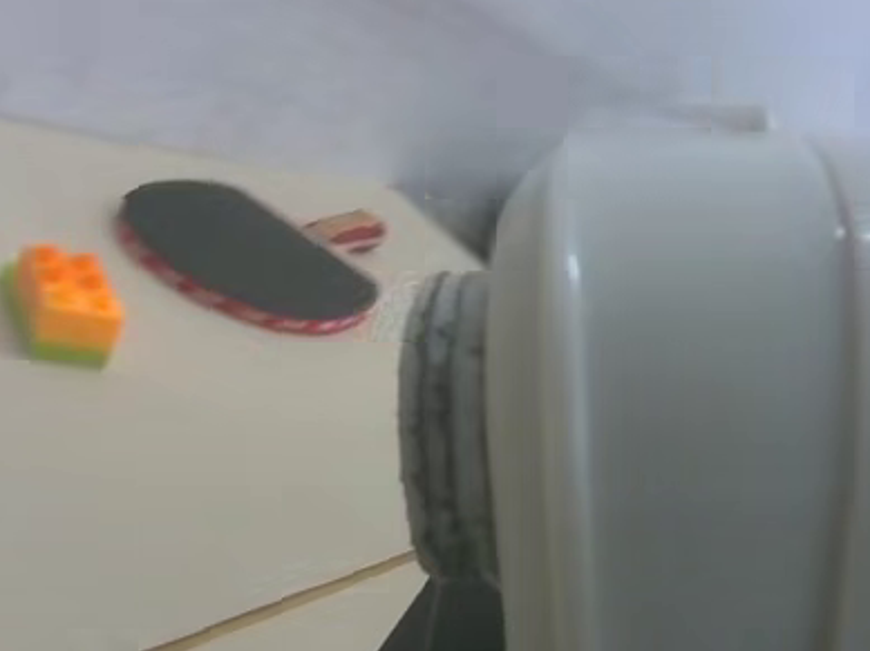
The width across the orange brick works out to 0.036 m.
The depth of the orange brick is 0.329 m.
